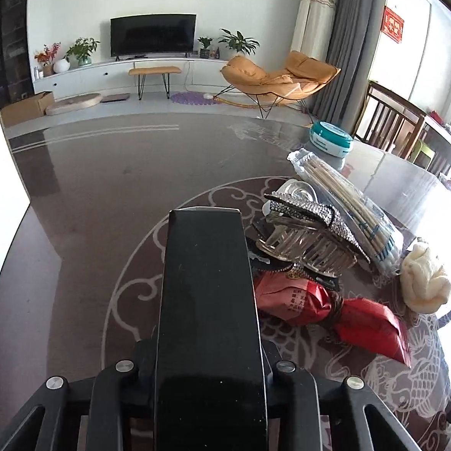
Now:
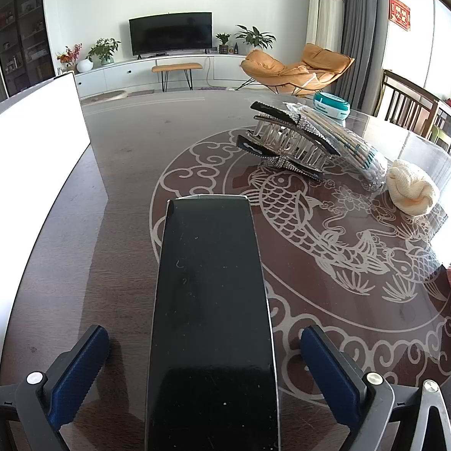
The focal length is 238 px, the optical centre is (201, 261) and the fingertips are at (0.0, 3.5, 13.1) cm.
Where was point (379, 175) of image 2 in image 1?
[394, 264]
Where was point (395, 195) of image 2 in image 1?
[409, 295]
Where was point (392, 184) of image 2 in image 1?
[409, 282]
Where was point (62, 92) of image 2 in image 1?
out of view
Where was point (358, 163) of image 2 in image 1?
[373, 250]
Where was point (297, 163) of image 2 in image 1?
[312, 271]
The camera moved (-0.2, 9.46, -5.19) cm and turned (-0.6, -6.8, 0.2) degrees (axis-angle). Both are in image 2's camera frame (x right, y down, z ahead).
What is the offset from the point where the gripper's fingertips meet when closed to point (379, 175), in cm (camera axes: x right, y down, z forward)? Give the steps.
Same point in image 1: (394, 264)
Lens distortion: too large to triangulate
Depth by eye: about 18.5 cm
Right of the camera: about 18.7 cm
Down from the camera: about -9.0 cm
From the fingertips = (right, down, depth) - fingertips = (18.7, -9.0, 18.5) - (0.0, 3.5, 13.1) = (18.7, -12.5, 5.4) cm
Would closing now pinch that exact spot? no
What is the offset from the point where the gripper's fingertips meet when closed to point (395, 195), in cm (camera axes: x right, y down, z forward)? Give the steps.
Same point in image 1: (409, 295)
Lens distortion: too large to triangulate
Depth by eye: about 17.5 cm
Right of the camera: about 19.8 cm
Down from the camera: about -6.7 cm
From the fingertips = (right, down, depth) - fingertips = (19.8, -6.7, 17.5) - (0.0, 3.5, 13.1) = (19.8, -10.2, 4.4) cm
Would closing now pinch that exact spot? no
